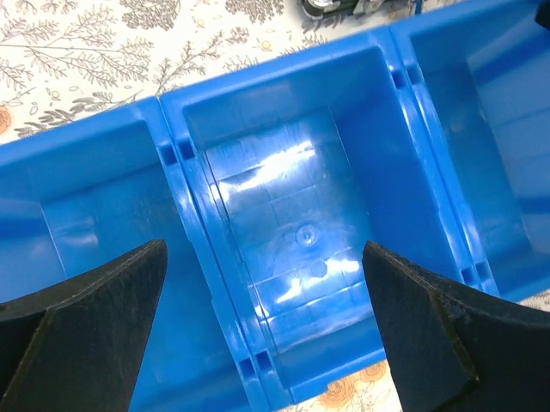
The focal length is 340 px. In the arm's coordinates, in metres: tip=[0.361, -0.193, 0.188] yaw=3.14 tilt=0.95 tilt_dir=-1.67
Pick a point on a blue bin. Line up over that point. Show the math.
Blue bin: pixel (306, 160)
Spot straight below the gripper: (244, 240)
Error right in the picture: about 0.058 m
Error up in the picture: about 0.075 m
Picture right, in the arm's axes = (cos(yaw), sin(yaw)) = (cos(3.14), sin(3.14)) = (-1.000, 0.002)
Picture up, in the arm's axes = (-sin(yaw), cos(yaw)) = (-0.002, -1.000)
Move = error right * picture right + error up * picture up = 0.058 * (-1.000, 0.002) + 0.075 * (-0.002, -1.000) = (-0.058, -0.075) m
New position = tip + move = (0.361, -0.193) + (-0.058, -0.075) = (0.303, -0.268) m
Length of the move = sqrt((-0.058)^2 + (-0.075)^2) = 0.095 m
Already lined up (within 0.02 m)? 0.095 >= 0.02, so no
